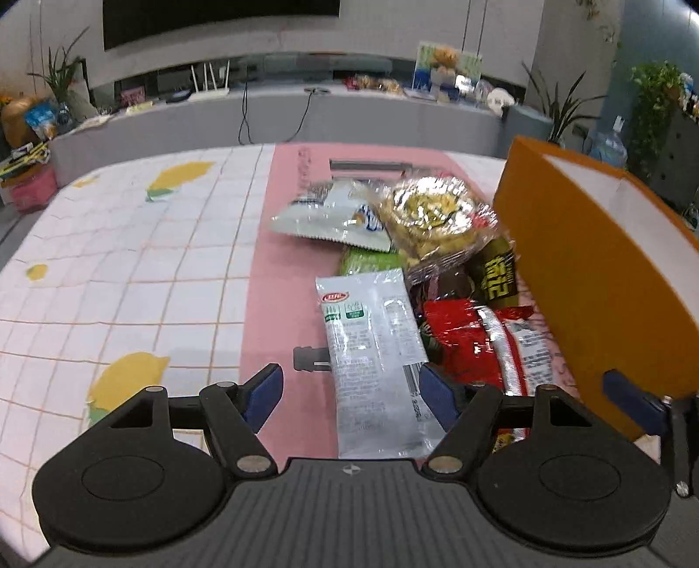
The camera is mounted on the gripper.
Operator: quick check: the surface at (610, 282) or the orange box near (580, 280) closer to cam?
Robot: I'd say the surface at (610, 282).
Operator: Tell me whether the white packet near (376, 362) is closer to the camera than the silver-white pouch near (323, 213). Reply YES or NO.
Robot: YES
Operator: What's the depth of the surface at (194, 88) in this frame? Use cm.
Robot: The surface at (194, 88) sits about 130.0 centimetres away.
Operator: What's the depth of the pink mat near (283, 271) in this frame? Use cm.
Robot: The depth is 27.7 centimetres.
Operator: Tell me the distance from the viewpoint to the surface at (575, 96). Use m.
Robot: 1.477 metres.
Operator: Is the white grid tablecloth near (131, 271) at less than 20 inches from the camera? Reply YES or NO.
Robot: YES
